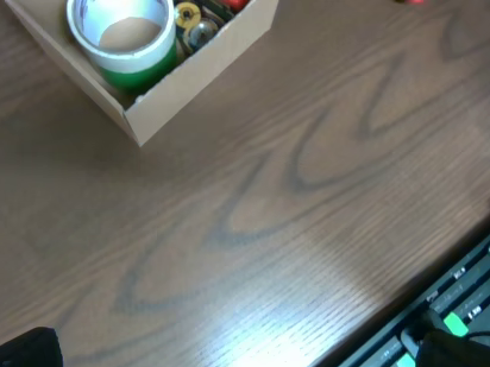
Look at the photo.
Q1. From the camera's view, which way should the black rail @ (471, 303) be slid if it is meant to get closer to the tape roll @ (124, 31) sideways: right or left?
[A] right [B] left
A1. B

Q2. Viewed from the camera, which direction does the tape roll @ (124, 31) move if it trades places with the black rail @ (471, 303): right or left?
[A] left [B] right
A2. B

